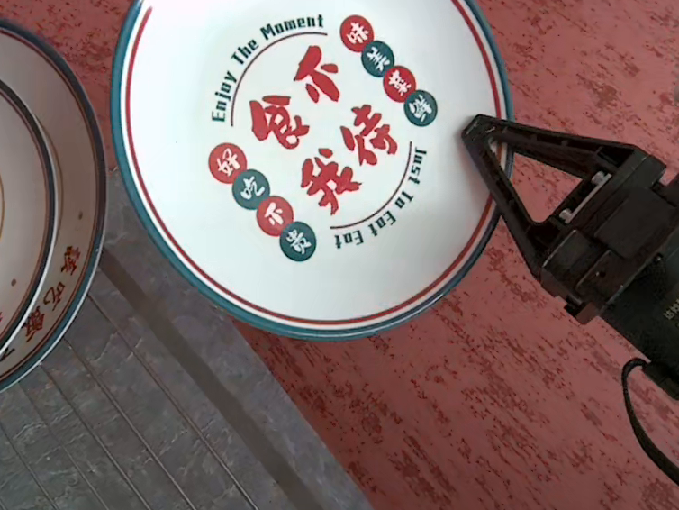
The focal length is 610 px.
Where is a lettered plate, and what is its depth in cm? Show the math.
Location: (306, 70)
Endpoints: (113, 90), (460, 140)
Apparent size = √((460 − 113)² + (140 − 90)²) = 351 px
Actual size ≈ 17.4 cm
Distance = focal length × actual size ÷ apparent size = 610 × 17.4 ÷ 351 = 30.2 cm
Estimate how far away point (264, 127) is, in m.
0.305
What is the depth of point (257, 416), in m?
0.627
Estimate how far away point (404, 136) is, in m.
0.314
